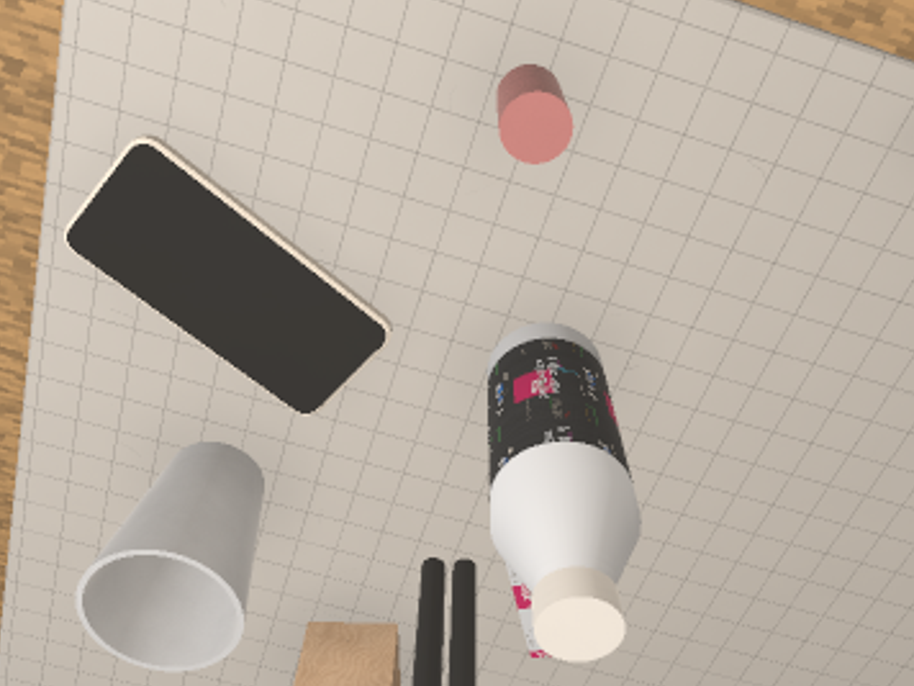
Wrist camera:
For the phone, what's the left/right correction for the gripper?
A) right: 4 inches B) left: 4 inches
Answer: B
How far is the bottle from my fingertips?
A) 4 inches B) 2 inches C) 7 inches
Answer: C
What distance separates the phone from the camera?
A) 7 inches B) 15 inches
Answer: B
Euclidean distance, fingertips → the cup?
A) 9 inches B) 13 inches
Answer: B
